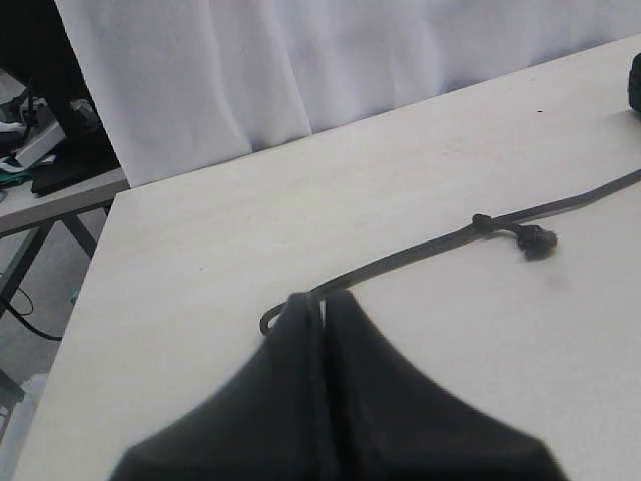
**Tell me if the bench located at column 201, row 252 is nearer to the camera than 40 inches.**
yep

**Tell me if point column 434, row 62 is nearer to the camera than 10 inches.**
nope

**Tell me if the frayed knot located at column 538, row 242 is nearer to the camera than 40 inches.**
yep

